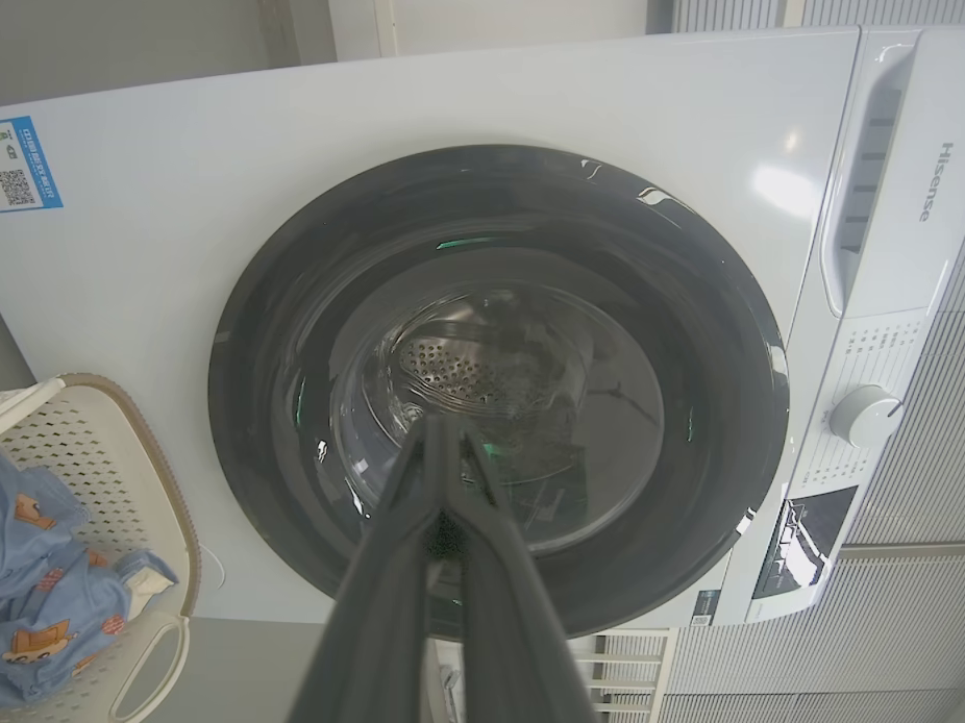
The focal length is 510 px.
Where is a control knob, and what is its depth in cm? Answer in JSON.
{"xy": [863, 416], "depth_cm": 43.0}
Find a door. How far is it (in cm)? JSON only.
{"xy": [707, 349], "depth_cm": 38.4}
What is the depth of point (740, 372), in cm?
38.2
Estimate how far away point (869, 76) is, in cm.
31.4
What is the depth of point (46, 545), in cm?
37.7
